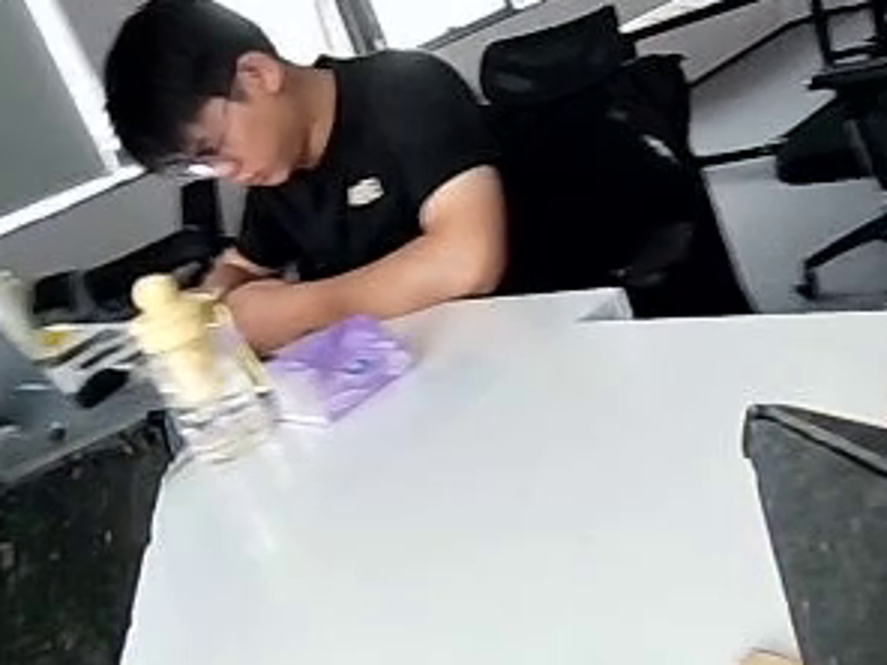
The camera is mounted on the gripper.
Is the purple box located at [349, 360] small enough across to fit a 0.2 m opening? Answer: Yes.
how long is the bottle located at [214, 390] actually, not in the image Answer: Approx. 0.18 m.
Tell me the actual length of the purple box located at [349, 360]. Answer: Approx. 0.13 m.
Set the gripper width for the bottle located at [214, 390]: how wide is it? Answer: Approx. 0.09 m.
